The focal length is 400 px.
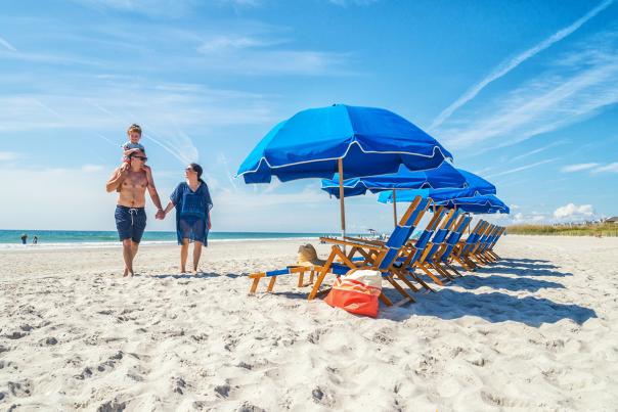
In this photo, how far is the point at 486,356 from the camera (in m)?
2.45

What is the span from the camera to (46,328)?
2.76 m

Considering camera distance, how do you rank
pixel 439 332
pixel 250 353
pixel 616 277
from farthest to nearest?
pixel 616 277, pixel 439 332, pixel 250 353

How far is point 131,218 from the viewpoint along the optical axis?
516cm

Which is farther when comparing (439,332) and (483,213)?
(483,213)

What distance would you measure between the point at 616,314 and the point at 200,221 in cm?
472

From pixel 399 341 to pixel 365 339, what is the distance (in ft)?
0.76

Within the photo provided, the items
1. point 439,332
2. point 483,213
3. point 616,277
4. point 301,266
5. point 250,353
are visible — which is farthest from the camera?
point 483,213

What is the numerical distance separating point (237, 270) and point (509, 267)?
5.13 metres

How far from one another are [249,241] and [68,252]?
15.8m

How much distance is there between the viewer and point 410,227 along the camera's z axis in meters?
3.82

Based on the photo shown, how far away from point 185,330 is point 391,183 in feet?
15.1

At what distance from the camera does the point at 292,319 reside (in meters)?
3.17

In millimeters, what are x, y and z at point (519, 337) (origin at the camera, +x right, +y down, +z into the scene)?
(1466, 921, 2811)

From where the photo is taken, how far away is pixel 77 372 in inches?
79.8

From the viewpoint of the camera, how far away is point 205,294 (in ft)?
13.4

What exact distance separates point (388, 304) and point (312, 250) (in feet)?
3.72

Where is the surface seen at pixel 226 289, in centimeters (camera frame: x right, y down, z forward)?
(-89, 91, 436)

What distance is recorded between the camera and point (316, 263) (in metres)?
4.28

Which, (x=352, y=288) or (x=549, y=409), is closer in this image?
(x=549, y=409)

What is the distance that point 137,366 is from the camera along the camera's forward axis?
215cm

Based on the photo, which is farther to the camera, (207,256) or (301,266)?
(207,256)

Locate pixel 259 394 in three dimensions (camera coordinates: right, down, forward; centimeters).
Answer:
(-23, 88, 188)
